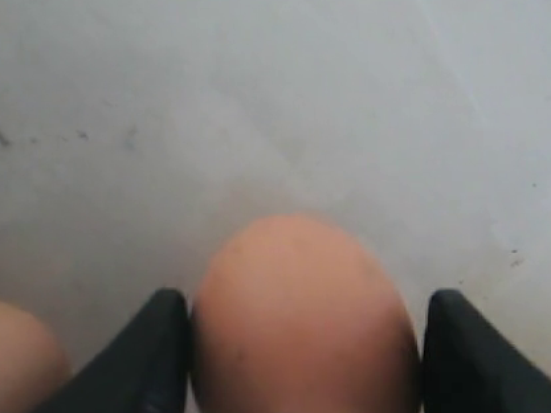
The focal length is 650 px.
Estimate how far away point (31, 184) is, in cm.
13.4
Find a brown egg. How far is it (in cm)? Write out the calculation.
Pixel: (306, 363)
Endpoints: (195, 362), (417, 362)
Span in pixels = 417 - 195 = 222 px
True span ≈ 3.7 cm
Depth = focal length × true span / span in pixels = 650 × 3.7 / 222 = 10.8 cm
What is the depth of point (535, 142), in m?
0.167
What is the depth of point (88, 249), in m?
0.138
